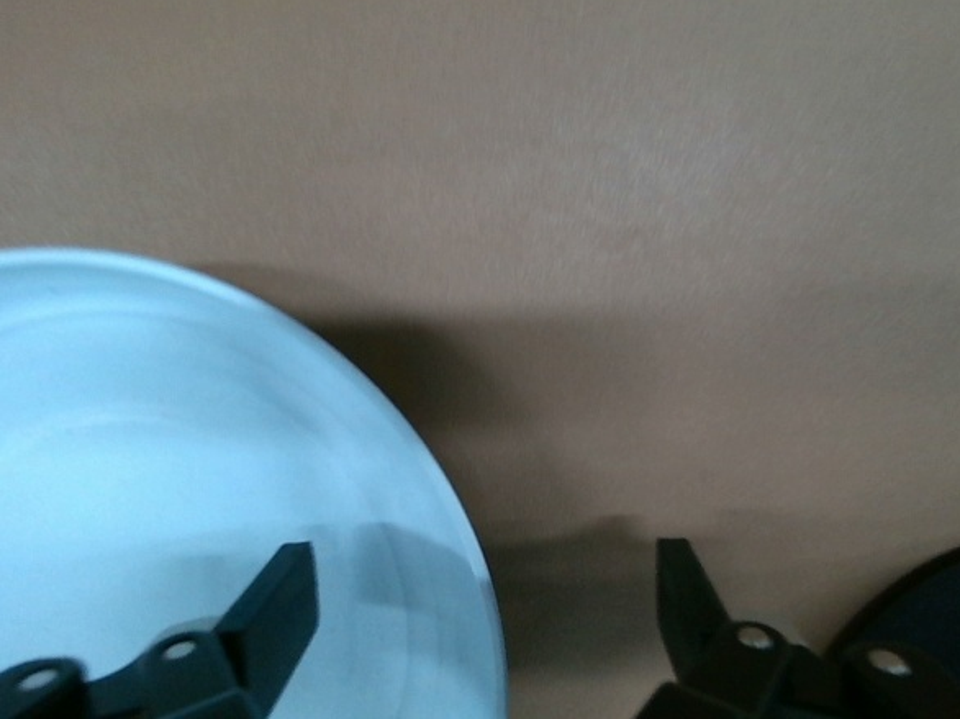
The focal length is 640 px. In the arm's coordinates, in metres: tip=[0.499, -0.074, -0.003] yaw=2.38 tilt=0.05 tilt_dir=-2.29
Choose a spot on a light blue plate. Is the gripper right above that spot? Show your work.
Light blue plate: at (187, 433)
Spot straight below the gripper: (486, 559)
Error right in the picture ≈ -0.075 m
Error up in the picture ≈ 0.034 m
Picture right, in the arm's axes = (cos(yaw), sin(yaw)) = (cos(2.38), sin(2.38)) = (-0.724, 0.690)
Picture up, in the arm's axes = (-sin(yaw), cos(yaw)) = (-0.690, -0.724)
Move = error right × picture right + error up × picture up = -0.075 × (-0.724, 0.690) + 0.034 × (-0.690, -0.724) = (0.031, -0.076) m
Goal = tip + move = (0.499, -0.074) + (0.031, -0.076) = (0.530, -0.150) m
Distance to move = √(0.031² + (-0.076)²) = 0.082 m
Lined up (within 0.02 m)? 0.082 ≥ 0.02, so no
